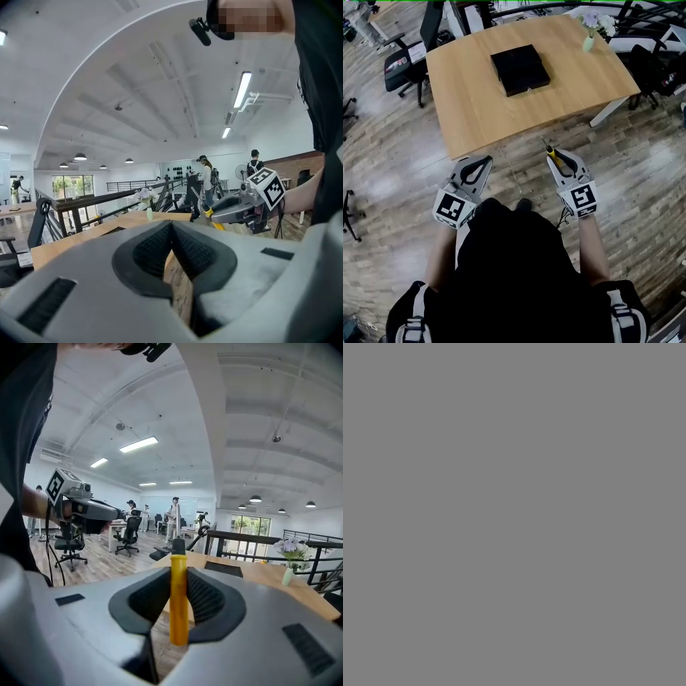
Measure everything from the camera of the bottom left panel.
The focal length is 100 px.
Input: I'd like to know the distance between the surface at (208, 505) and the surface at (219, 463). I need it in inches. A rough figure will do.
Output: It's about 162 inches.
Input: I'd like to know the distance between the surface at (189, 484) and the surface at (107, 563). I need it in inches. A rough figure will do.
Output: It's about 214 inches.
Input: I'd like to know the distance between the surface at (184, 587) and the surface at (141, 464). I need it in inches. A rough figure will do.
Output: It's about 224 inches.
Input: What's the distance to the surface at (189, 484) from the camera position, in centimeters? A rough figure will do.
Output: Its depth is about 580 centimeters.
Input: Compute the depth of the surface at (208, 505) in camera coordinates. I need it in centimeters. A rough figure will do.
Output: Estimated at 552 centimeters.
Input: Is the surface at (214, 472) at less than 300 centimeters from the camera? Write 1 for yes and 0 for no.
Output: 1
